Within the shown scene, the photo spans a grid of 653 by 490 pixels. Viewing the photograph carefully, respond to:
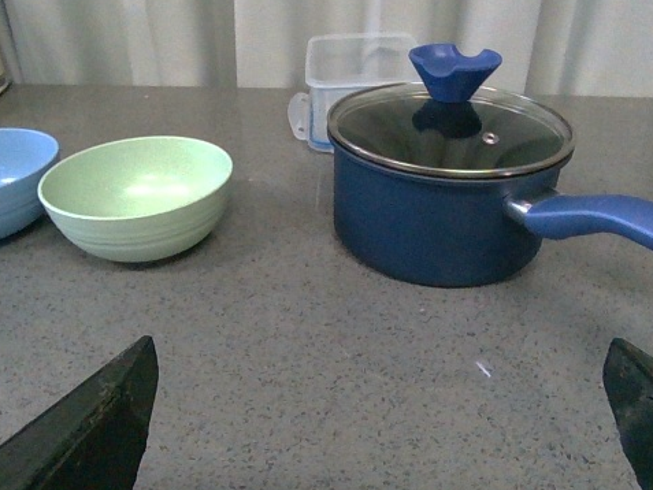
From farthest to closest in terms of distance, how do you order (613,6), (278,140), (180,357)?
(613,6) → (278,140) → (180,357)

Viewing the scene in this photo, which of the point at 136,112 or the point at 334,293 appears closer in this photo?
the point at 334,293

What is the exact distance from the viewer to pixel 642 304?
1.151 feet

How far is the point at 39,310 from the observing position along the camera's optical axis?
0.347 m

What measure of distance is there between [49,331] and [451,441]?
0.241m

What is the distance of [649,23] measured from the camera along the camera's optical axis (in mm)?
676

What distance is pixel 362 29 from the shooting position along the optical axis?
705mm

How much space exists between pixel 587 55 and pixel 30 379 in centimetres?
73.4

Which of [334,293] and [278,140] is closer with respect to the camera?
[334,293]

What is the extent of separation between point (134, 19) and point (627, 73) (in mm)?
654

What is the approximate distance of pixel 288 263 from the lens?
39.0cm

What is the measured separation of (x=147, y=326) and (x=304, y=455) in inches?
5.29

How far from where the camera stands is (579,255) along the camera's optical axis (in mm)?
397

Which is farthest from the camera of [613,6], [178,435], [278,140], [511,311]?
[613,6]

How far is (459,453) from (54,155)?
351 mm

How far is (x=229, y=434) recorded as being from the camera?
0.875 ft

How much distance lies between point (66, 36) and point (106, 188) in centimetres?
42.4

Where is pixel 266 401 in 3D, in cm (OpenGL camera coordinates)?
(-3.1, -8.1, -28.4)

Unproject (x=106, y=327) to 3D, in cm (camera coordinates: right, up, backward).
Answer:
(-13.4, -5.0, -33.2)

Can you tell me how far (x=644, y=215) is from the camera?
26.1cm

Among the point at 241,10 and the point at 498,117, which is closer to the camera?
the point at 498,117

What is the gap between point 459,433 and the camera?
26.6cm

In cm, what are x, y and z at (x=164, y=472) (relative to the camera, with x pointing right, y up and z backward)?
(-7.3, -10.4, -24.9)
